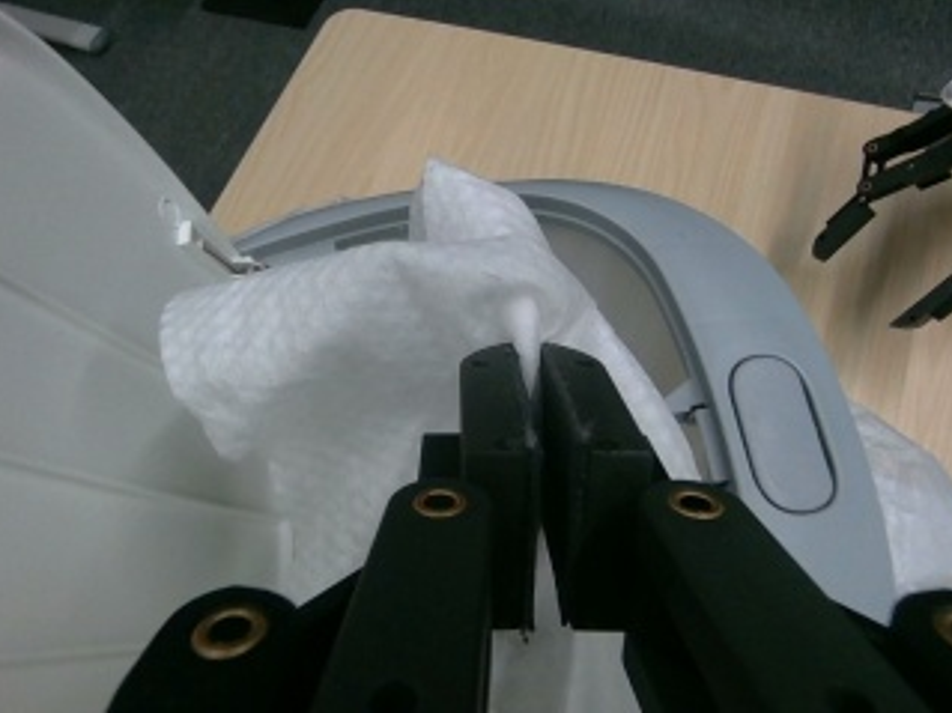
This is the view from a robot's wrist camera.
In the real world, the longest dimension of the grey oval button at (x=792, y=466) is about 4 centimeters.
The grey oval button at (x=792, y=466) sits 16 centimeters from the camera.
